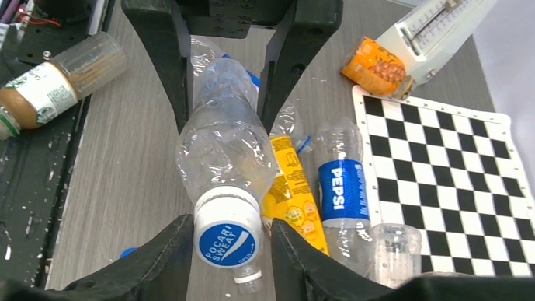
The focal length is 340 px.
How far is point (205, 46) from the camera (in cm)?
48.8
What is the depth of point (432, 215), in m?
0.501
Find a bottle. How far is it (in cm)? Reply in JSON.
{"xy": [44, 92], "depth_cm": 35.7}
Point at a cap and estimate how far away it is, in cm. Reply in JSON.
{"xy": [227, 209], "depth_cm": 14.2}
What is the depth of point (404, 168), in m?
0.519
